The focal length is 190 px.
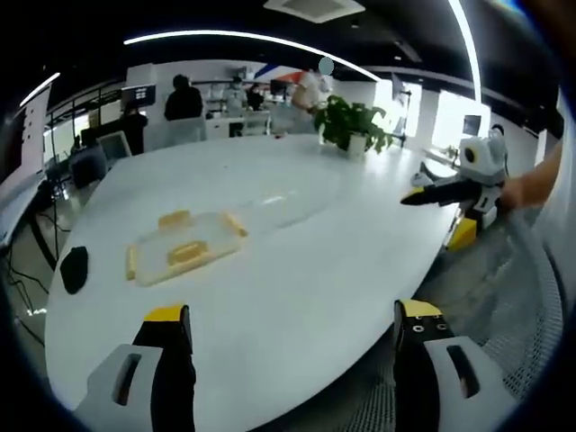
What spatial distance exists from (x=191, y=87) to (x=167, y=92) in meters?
2.390

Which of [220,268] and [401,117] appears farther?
[401,117]

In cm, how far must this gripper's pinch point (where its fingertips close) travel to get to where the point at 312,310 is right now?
9.3

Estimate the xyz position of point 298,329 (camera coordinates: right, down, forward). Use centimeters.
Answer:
(0.6, 11.6, 17.4)

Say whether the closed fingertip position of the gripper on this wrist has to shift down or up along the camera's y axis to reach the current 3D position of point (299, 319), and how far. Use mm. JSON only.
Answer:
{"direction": "down", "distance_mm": 59}

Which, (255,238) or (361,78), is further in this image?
(361,78)

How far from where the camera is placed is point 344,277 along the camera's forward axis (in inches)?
9.48

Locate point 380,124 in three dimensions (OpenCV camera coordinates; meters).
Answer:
(0.411, -0.435, 0.756)

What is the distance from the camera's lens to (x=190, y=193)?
0.408m

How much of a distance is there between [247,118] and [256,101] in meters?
1.038

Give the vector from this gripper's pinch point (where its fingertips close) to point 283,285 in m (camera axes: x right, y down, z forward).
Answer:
(-0.009, 0.033, 0.100)

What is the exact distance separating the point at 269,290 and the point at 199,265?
10.0 cm

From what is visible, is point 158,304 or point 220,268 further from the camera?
point 220,268

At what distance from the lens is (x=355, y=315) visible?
0.191 metres

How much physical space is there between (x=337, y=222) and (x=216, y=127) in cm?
283.4

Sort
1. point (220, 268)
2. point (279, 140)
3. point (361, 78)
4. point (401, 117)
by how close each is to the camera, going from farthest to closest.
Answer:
point (361, 78), point (401, 117), point (279, 140), point (220, 268)

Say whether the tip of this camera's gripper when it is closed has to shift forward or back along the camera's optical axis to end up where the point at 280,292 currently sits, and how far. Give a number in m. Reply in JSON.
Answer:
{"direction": "forward", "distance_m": 0.089}

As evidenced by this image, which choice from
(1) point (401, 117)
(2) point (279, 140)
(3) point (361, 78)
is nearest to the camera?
(2) point (279, 140)

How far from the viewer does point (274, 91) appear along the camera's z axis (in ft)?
11.324

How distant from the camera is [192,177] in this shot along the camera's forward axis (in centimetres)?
49.1

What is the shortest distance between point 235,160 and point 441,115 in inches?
221.40

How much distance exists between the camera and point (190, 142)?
1045mm

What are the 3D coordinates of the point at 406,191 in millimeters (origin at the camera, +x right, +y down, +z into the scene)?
(375, -86, 549)

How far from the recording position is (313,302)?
205 millimetres

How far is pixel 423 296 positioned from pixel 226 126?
3.048m

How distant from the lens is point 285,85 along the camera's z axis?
135.13 inches

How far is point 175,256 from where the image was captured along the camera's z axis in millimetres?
204
